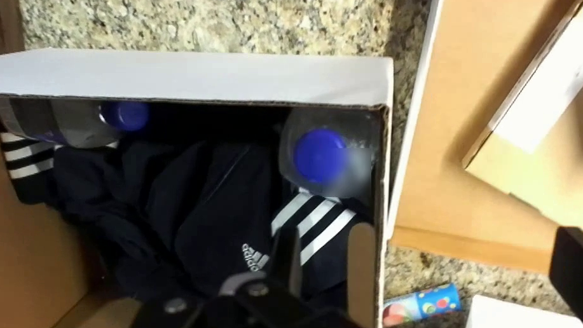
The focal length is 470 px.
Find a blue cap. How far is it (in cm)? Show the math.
Pixel: (321, 156)
Endpoints: (318, 183), (322, 128)
Apparent size = √((322 - 318)² + (183 - 128)²) = 55 px
Real size ≈ 3.0 cm
Distance = focal length · real size / apparent size = 470 · 3.0 / 55 = 25.6 cm
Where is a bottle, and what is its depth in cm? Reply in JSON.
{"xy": [75, 123], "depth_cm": 37.5}
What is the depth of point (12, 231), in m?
0.485
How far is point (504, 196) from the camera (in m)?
0.552
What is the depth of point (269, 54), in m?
0.507
